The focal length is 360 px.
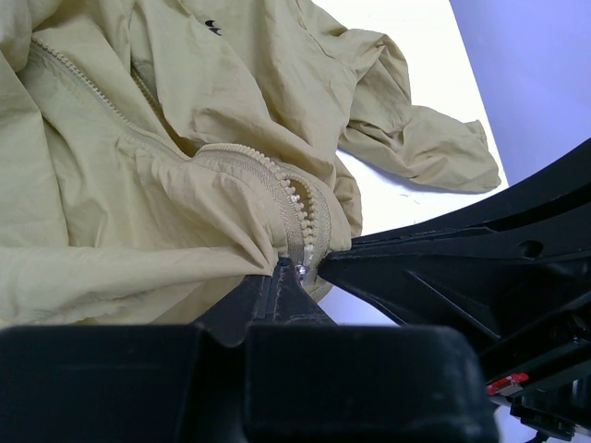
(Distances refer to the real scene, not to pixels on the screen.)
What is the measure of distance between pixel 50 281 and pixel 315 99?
0.242 meters

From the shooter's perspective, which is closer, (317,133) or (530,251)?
(530,251)

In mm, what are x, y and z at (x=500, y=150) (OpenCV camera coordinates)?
(358, -126, 609)

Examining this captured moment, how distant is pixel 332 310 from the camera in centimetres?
37.4

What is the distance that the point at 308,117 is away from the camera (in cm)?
30.7

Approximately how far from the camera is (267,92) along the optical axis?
0.318 meters

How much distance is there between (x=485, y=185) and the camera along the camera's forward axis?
1.619ft

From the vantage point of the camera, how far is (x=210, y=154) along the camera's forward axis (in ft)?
0.572

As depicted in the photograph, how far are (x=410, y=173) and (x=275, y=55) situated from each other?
0.210m

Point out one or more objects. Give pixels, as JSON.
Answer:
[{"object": "small silver slider", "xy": [301, 270]}]

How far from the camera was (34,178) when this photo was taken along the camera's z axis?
22.2cm

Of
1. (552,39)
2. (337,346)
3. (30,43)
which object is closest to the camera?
(337,346)

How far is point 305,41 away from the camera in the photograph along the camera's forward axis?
34.2cm

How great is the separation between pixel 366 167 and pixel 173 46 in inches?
9.28

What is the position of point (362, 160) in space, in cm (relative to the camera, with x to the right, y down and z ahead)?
(8.5, -7.5, 41.6)

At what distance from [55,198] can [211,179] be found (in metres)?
0.127

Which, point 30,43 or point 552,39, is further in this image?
point 552,39

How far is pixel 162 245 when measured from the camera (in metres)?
0.216
